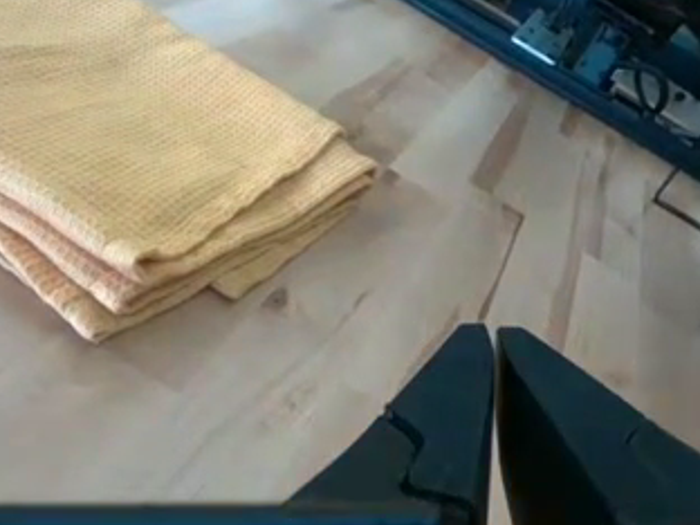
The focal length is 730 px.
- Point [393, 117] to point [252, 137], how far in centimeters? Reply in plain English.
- The actual distance between point [393, 117] and point [252, 137] is close to 14.6 cm.
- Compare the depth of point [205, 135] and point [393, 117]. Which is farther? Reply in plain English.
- Of point [205, 135] and point [393, 117], the one sitting further away is point [393, 117].
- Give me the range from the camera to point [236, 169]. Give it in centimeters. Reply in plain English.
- The distance between the camera and point [236, 169] comes out to 30.6 cm.
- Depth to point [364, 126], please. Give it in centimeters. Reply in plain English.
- The camera is separated from point [364, 126] by 42.8 cm.
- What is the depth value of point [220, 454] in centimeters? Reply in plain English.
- The image puts point [220, 454] at a depth of 22.0 cm.
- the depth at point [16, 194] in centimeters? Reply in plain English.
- Judging by eye, point [16, 194] is 25.2 cm from the camera.
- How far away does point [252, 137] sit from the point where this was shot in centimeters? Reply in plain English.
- The distance between the lens and point [252, 137] is 33.0 cm.
